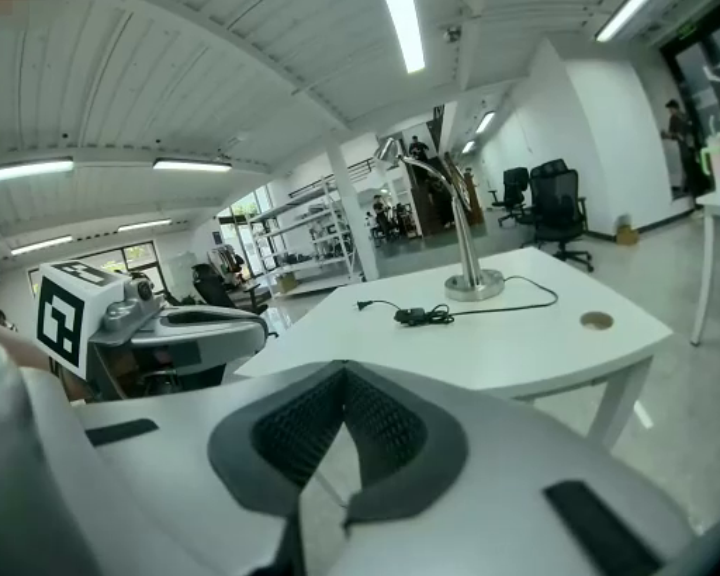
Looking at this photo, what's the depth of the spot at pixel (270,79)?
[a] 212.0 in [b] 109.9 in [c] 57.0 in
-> c
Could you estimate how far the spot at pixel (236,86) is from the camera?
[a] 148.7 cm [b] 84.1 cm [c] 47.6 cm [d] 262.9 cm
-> a
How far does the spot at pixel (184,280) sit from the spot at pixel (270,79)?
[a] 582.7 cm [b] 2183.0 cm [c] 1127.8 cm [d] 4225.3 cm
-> a
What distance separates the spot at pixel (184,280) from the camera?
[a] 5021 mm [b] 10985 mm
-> a
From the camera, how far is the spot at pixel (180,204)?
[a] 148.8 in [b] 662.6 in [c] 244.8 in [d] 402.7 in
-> a
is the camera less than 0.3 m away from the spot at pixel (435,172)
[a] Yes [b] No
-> b
